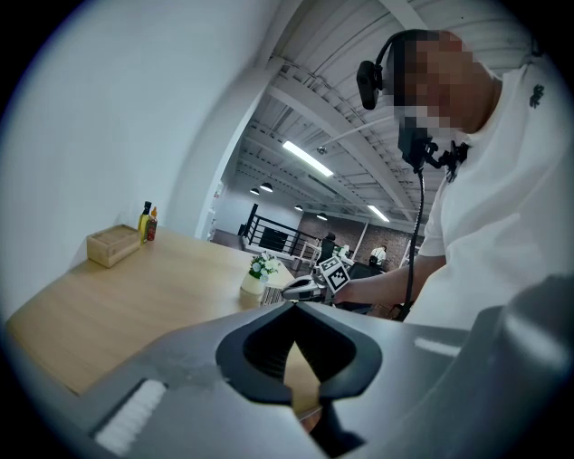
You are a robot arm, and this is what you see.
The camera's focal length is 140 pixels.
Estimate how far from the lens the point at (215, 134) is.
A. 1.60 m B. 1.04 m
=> B
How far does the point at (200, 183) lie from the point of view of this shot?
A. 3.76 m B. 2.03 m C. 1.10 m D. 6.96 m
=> C
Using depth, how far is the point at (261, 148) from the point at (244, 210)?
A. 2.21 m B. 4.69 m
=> A
